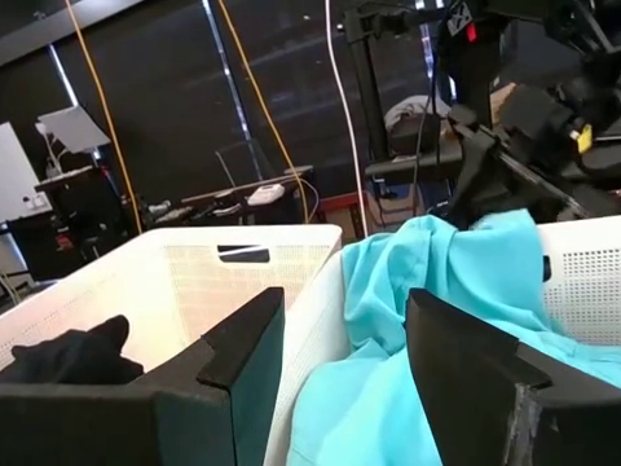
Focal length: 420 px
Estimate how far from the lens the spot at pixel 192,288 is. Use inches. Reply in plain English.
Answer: The spot at pixel 192,288 sits 25.0 inches from the camera.
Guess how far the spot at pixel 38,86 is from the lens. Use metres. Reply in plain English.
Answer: The camera is separated from the spot at pixel 38,86 by 3.412 metres.
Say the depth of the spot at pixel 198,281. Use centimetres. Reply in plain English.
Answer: Relative to the camera, the spot at pixel 198,281 sits at a depth of 62.4 centimetres.
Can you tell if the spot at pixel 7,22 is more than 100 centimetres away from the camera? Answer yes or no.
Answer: Yes
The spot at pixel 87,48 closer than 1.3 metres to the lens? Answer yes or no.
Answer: No
